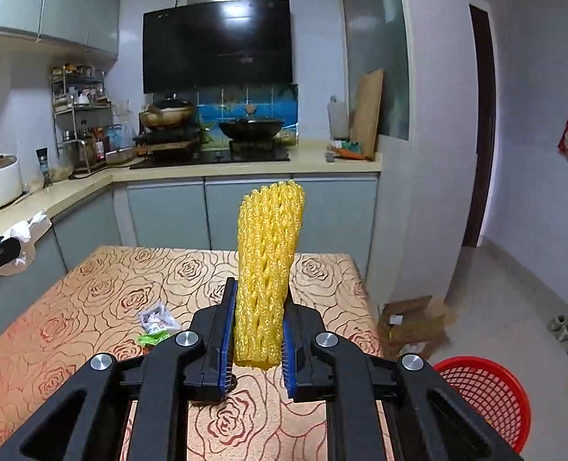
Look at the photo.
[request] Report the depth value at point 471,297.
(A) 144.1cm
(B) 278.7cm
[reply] (A) 144.1cm
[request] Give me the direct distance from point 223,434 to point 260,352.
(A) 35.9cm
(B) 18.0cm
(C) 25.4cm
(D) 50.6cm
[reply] (C) 25.4cm
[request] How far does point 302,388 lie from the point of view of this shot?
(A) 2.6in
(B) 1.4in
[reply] (A) 2.6in
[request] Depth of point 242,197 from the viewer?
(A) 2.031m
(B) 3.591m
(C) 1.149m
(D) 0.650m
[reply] (C) 1.149m
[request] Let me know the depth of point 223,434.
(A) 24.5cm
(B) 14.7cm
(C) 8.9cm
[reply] (A) 24.5cm
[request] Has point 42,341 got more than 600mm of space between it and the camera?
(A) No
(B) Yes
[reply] (A) No
